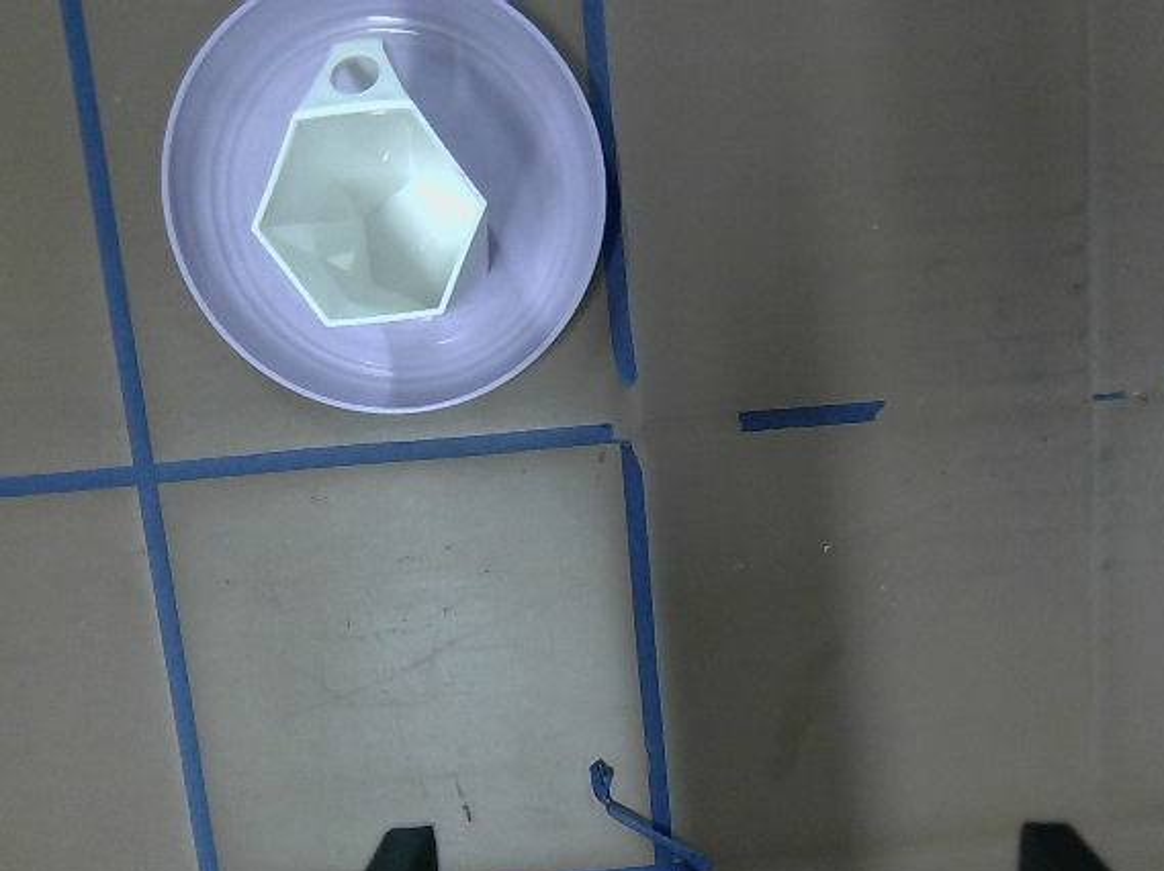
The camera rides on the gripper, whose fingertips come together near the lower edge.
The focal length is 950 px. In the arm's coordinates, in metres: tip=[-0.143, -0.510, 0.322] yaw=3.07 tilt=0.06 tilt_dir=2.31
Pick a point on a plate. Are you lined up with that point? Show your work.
Plate: at (479, 70)
Where the gripper would land: (657, 514)
Offset right in the image ≈ -0.082 m
Offset up in the image ≈ 0.214 m
Image right, in the arm's axes = (cos(yaw), sin(yaw)) = (cos(3.07), sin(3.07)) = (-0.997, 0.072)
Image up, in the arm's axes = (-sin(yaw), cos(yaw)) = (-0.072, -0.997)
Move = offset right × image right + offset up × image up = -0.082 × (-0.997, 0.072) + 0.214 × (-0.072, -0.997) = (0.066, -0.219) m
Goal = tip + move = (-0.143, -0.510) + (0.066, -0.219) = (-0.077, -0.729) m
Distance to move = √(0.066² + (-0.219)²) = 0.229 m
Lined up (within 0.02 m)? 0.229 ≥ 0.02, so no
